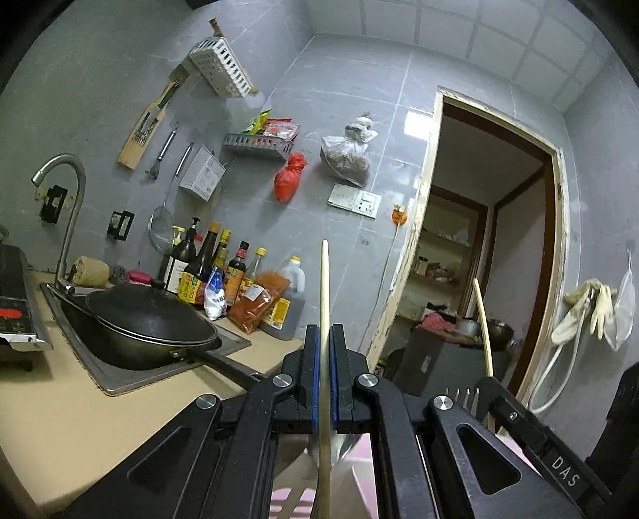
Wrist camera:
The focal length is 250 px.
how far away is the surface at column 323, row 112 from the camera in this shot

88.0cm.

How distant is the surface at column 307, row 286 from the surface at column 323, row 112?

72.0cm.

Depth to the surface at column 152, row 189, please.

58.3cm.

